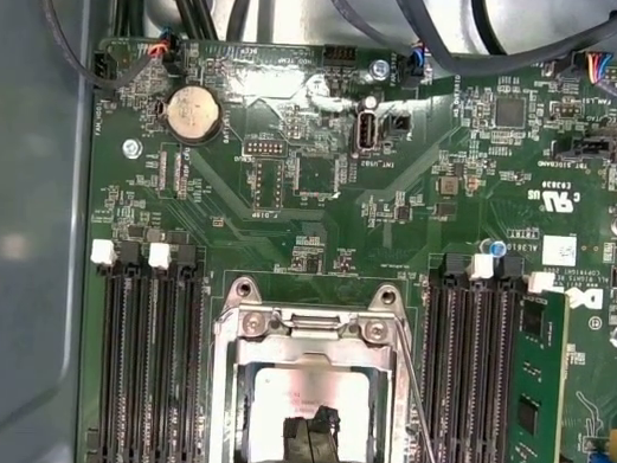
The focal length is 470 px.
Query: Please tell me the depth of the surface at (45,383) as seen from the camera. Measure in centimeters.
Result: approx. 15.6 centimeters
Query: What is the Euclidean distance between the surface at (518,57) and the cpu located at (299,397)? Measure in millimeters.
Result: approx. 151 millimeters
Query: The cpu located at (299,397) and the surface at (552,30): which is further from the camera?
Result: the surface at (552,30)
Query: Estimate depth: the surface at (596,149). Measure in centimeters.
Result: approx. 18.4 centimeters
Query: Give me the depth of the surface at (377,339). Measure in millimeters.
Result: approx. 179 millimeters
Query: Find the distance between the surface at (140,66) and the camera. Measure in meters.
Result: approx. 0.165 meters
